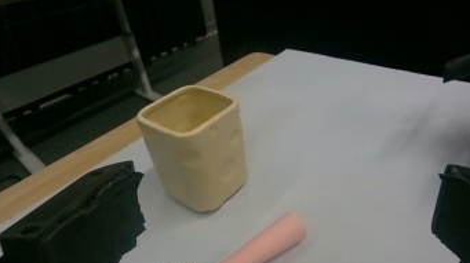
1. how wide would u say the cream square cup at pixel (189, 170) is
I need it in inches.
Approx. 3.9 in.
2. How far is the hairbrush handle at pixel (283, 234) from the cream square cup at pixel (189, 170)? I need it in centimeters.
Approx. 10.8 cm.
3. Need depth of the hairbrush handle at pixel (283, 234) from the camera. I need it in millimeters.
Approx. 278 mm.
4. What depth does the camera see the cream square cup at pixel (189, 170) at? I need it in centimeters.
Approx. 28.7 cm.
